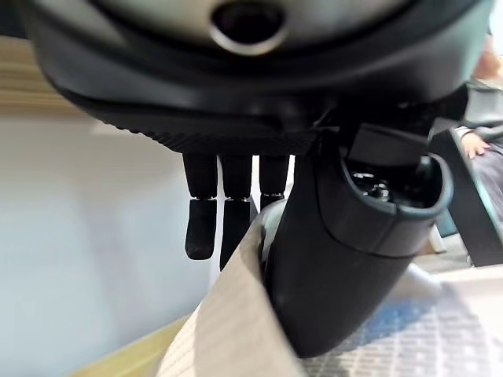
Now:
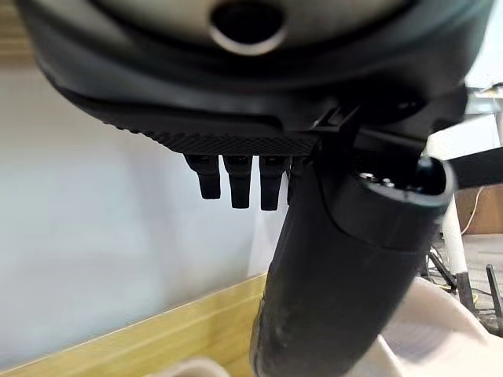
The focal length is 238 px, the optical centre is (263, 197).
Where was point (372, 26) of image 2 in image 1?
on the gripper
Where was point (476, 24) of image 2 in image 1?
on the gripper
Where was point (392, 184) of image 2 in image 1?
on the gripper
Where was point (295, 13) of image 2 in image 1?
on the gripper
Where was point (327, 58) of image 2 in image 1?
on the gripper
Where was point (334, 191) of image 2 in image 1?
on the gripper
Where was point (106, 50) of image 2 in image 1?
on the gripper
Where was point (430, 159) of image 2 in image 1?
on the gripper
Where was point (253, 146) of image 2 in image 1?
on the gripper
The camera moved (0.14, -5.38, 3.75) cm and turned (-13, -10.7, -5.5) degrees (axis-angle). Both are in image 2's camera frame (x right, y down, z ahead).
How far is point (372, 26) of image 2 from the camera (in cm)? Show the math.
Match in image 1: it moves with the camera, so can't triangulate
Depth ≈ 4.0 cm
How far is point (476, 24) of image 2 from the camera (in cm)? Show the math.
Match in image 1: it moves with the camera, so can't triangulate
Depth ≈ 4.0 cm
